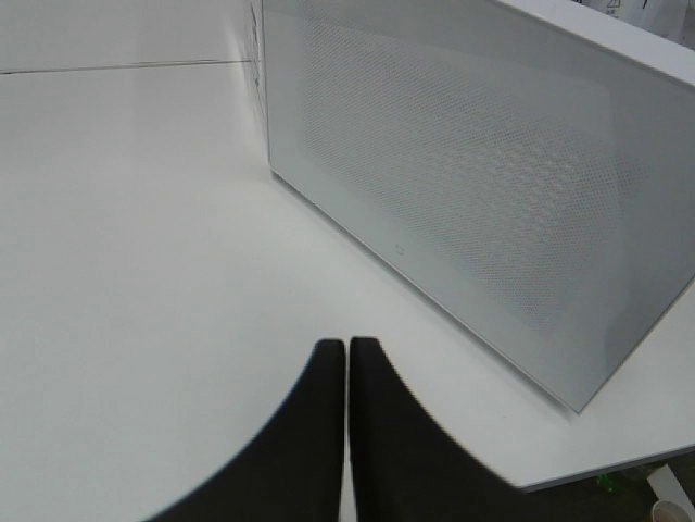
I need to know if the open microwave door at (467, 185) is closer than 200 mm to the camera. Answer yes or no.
No.
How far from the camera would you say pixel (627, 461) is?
About 363 mm.
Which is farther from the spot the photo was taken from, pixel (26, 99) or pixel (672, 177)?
Pixel (26, 99).
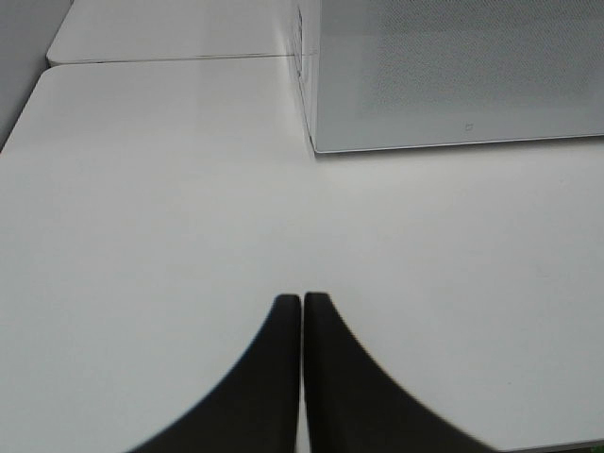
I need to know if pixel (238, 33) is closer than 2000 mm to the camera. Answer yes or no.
Yes.
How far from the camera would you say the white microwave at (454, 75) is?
About 470 mm.
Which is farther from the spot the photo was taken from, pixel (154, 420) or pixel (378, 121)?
Pixel (378, 121).
